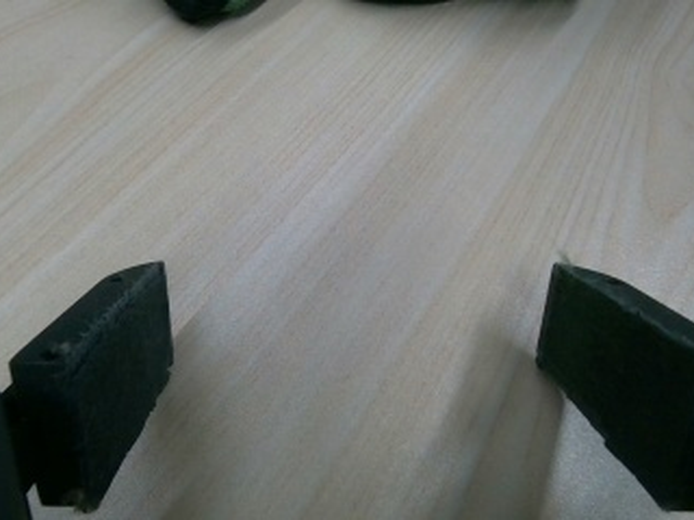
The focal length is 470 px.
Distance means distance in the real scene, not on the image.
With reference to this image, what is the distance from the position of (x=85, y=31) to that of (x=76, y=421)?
0.470ft

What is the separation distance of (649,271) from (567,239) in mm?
20

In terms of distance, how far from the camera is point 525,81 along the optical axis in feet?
0.489

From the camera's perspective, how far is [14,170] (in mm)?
122

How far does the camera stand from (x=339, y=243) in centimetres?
11.8

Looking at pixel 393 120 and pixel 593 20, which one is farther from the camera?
pixel 593 20

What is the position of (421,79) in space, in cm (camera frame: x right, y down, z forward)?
(2.3, -5.6, 14.7)

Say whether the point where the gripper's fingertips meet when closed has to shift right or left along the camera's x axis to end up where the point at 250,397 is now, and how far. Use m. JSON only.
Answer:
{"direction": "left", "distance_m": 0.022}

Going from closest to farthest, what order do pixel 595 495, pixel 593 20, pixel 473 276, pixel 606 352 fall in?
pixel 606 352
pixel 595 495
pixel 473 276
pixel 593 20

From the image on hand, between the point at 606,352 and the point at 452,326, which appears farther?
the point at 452,326

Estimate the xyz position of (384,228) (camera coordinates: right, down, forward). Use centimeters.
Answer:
(0.9, -0.8, 12.1)

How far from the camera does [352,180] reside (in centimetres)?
12.7

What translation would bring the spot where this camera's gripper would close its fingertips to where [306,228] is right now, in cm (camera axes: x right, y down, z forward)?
(-1.2, -1.6, 0.6)

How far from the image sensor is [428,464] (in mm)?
96

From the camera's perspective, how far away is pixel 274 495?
9.1 centimetres

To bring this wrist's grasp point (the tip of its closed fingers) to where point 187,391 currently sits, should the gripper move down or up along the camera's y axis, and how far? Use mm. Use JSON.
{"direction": "down", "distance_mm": 21}

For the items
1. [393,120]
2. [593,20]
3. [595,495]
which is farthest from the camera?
[593,20]

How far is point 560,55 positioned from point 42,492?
0.574 feet

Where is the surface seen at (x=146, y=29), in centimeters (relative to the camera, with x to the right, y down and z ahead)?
(-6.7, -7.7, 15.2)

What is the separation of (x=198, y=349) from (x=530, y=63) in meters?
0.133

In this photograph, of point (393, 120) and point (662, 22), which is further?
point (662, 22)

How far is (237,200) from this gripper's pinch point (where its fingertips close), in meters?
0.039

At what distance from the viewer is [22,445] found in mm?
57

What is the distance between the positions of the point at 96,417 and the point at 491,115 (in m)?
0.127

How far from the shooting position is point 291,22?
0.513ft

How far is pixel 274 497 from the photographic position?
0.299ft
